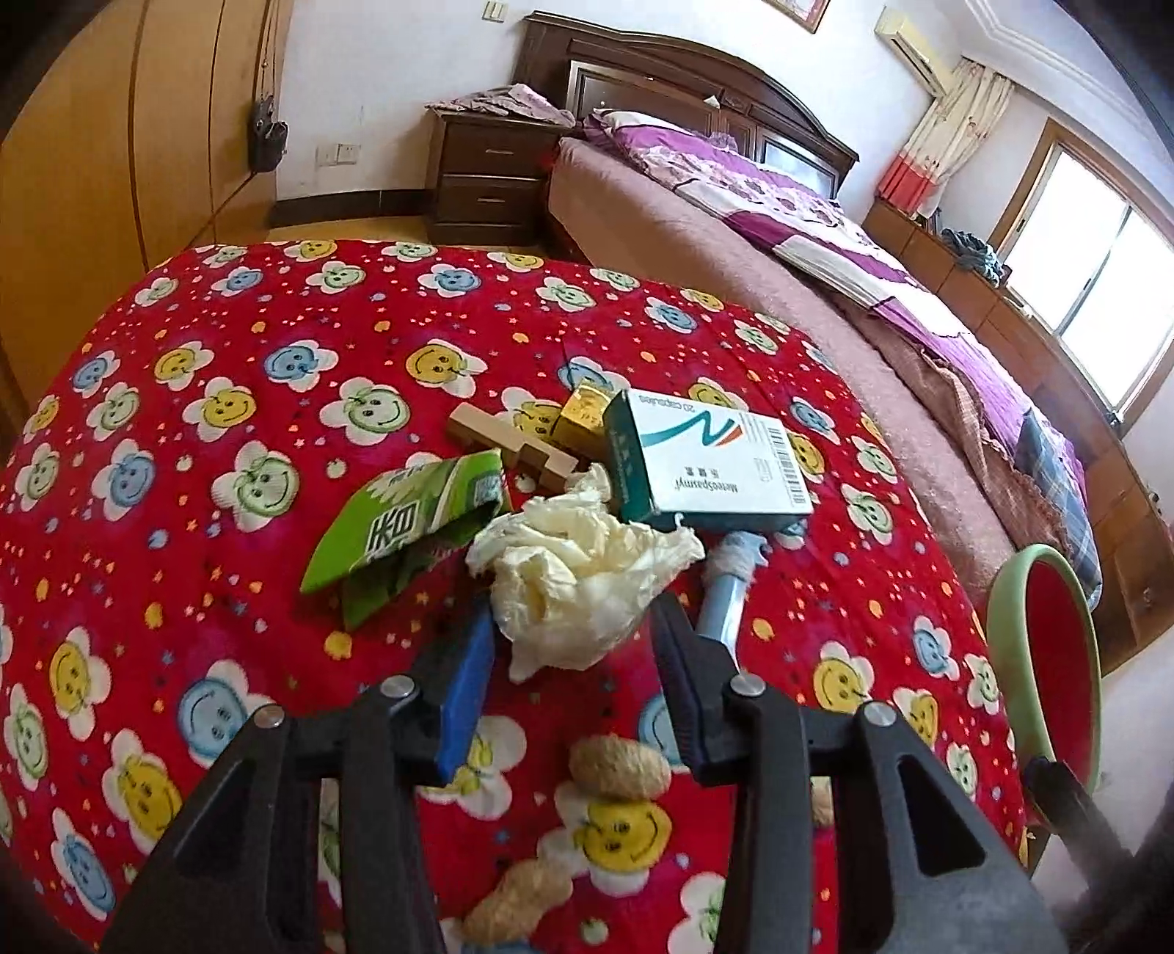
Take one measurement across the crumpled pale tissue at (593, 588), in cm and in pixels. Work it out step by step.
Physical span ≈ 4.5 cm
Edge pixels: (542, 497), (623, 642)
Span in the image = √((623 − 542)² + (642 − 497)²) = 166 px
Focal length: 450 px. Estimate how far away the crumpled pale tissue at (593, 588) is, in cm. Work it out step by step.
Distance = focal length × physical span ÷ span in the image = 450 × 4.5 ÷ 166 = 12.2 cm
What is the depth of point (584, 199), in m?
1.174
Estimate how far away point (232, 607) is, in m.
0.107
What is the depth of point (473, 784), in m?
0.101
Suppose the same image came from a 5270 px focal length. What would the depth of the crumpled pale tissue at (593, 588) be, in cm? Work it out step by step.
Distance = focal length × physical span ÷ span in the image = 5270 × 4.5 ÷ 166 = 142.9 cm
